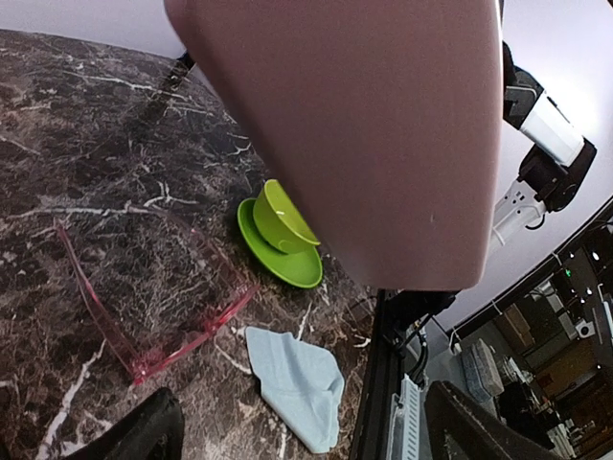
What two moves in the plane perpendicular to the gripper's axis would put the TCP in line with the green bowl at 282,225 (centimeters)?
2.4 centimeters left, 6.9 centimeters down
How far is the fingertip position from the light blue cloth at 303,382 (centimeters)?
approx. 23.3 centimeters
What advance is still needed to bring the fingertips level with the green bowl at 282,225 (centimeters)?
approx. 30.5 centimeters
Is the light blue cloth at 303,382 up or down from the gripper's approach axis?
down
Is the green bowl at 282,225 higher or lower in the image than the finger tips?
higher
